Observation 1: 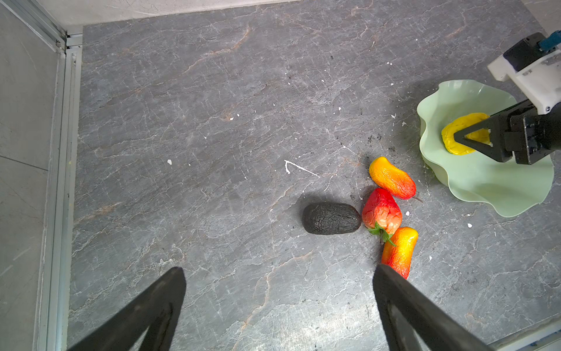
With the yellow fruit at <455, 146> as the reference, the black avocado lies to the left in the picture.
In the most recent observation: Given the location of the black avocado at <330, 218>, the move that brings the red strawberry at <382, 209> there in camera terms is 0.08 meters to the left, 0.01 meters down and 0.00 meters back.
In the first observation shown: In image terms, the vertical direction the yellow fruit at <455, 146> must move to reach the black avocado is down.
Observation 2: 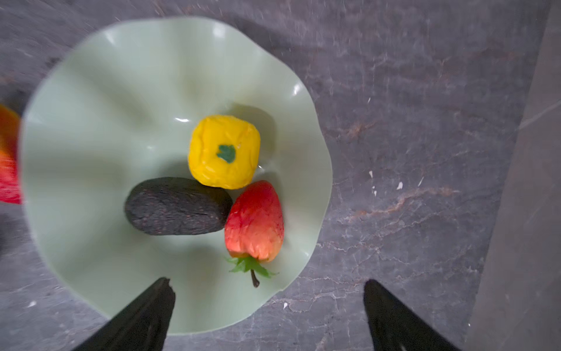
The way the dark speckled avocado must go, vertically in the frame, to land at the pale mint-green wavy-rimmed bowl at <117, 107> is up.
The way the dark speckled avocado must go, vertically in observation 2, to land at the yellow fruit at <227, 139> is up.
